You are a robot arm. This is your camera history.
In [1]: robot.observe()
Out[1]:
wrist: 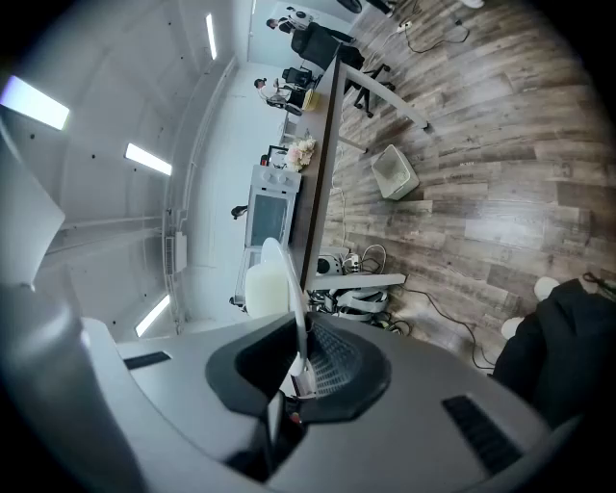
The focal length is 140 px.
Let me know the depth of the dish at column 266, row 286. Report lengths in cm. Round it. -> 13
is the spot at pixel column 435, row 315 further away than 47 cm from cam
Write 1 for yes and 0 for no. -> 1
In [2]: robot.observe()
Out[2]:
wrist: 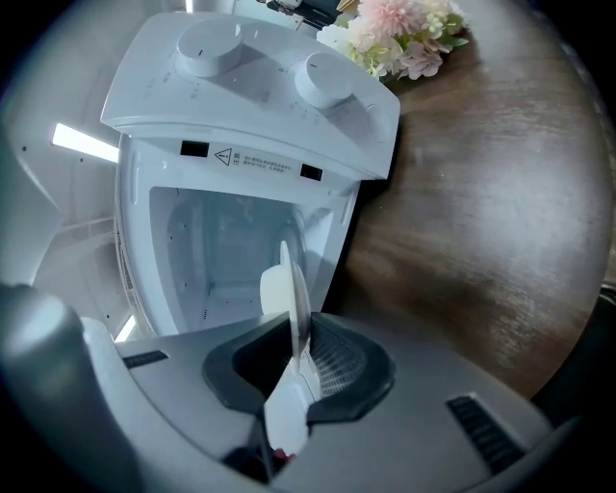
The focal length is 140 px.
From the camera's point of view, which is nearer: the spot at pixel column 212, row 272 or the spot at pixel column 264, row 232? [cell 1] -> spot at pixel column 264, row 232
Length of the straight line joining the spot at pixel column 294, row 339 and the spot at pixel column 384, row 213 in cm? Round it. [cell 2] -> 15
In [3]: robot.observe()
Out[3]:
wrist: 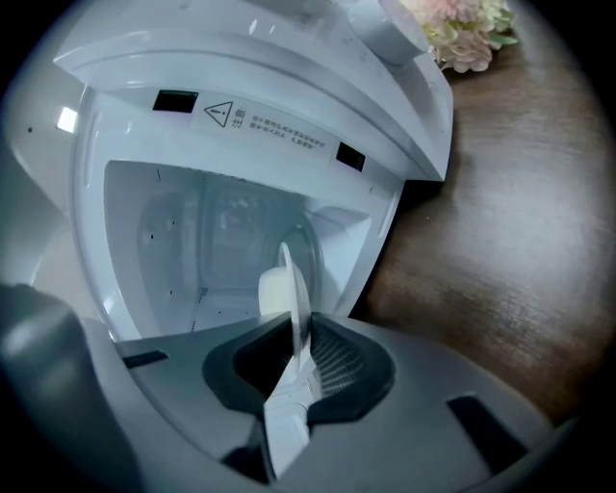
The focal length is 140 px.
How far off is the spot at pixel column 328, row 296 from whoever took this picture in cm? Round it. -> 15
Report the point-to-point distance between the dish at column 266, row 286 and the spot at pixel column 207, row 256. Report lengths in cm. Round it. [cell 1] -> 440
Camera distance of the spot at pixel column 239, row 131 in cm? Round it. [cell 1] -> 306
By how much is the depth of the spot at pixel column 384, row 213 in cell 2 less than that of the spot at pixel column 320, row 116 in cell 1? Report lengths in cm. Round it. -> 41
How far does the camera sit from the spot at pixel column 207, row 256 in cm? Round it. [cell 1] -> 357
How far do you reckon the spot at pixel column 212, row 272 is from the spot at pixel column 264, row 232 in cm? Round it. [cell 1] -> 388
